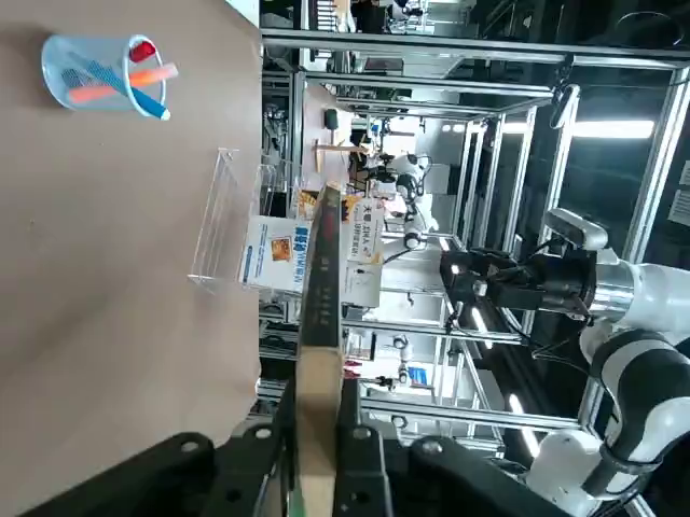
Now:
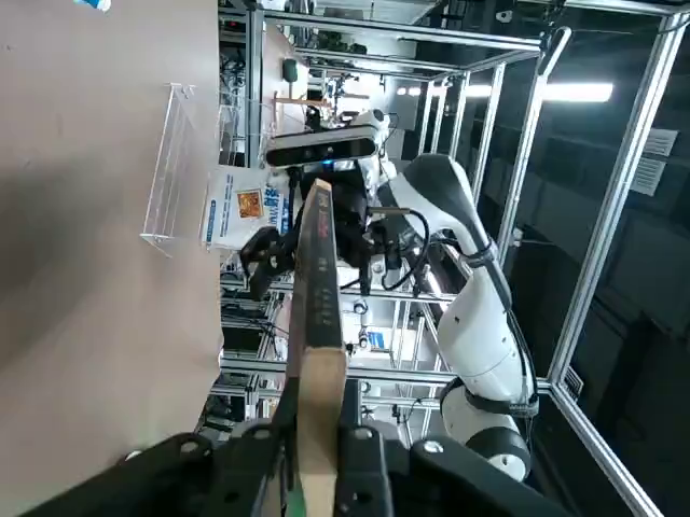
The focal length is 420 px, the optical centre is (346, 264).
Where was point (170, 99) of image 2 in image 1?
[218, 160]
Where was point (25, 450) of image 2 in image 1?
[90, 451]
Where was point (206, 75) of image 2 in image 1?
[248, 138]
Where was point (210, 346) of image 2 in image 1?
[247, 373]
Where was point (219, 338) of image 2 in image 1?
[256, 367]
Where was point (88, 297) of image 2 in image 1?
[143, 329]
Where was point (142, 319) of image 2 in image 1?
[187, 348]
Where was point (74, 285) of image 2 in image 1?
[133, 319]
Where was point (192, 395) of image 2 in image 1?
[229, 419]
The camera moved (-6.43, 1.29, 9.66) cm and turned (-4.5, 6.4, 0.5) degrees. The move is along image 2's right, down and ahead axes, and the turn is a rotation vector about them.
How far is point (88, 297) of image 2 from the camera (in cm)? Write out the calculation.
Same point in image 1: (143, 329)
Lens distortion: small
Corrected for the turn = (143, 329) rotated by (4.5, -6.4, -0.5) degrees = (84, 301)
Parallax in x = 84 − 88 = -4 px, too small to triangulate
Depth by eye ≈ 58.8 cm
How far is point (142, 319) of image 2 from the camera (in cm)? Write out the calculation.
Same point in image 1: (187, 348)
Lens distortion: small
Corrected for the turn = (187, 348) rotated by (4.5, -6.4, -0.5) degrees = (134, 319)
Parallax in x = 134 − 142 = -8 px, too small to triangulate
Depth by eye ≈ 77.2 cm
